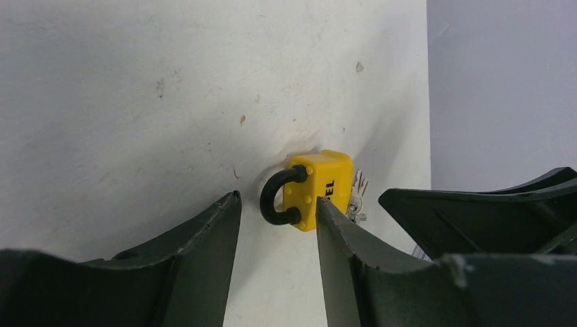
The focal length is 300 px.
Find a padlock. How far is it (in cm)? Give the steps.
Location: (315, 176)
Edges: (298, 228), (315, 154)
Apparent size = √((315 - 298)² + (228 - 154)²) = 76 px
Physical size ≈ 4.5 cm
Distance from the camera = focal length × physical size / apparent size = 300 × 4.5 / 76 = 17.8 cm
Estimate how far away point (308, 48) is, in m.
0.180
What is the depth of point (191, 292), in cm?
7.9
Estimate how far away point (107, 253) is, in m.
0.108
